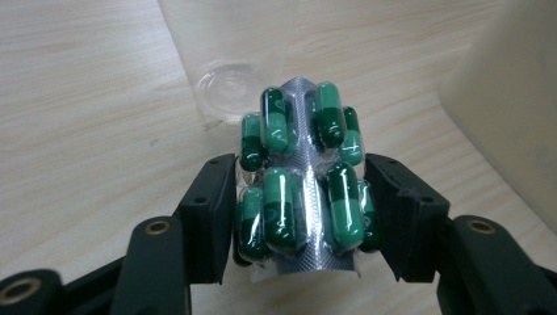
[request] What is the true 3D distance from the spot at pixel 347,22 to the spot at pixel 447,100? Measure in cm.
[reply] 9.2 cm
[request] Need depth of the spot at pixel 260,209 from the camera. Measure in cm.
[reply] 8.3 cm
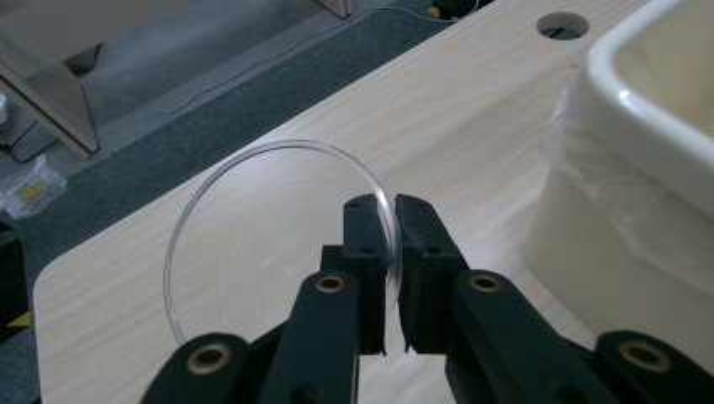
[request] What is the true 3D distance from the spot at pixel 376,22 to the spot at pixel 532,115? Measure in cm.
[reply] 139.2 cm
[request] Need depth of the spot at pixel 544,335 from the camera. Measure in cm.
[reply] 5.7 cm
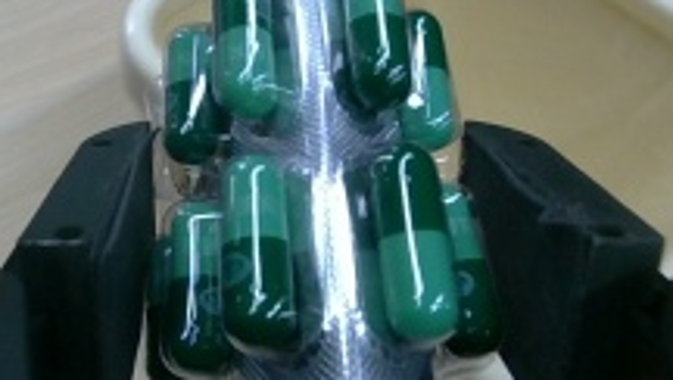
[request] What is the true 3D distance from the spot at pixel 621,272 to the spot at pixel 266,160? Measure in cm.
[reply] 4.1 cm
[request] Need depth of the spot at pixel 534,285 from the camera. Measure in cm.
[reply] 8.4 cm
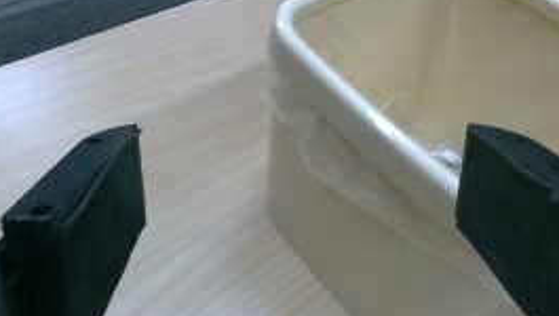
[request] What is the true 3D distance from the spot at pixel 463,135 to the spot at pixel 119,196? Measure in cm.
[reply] 29.2 cm
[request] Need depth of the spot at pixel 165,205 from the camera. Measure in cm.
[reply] 31.1 cm
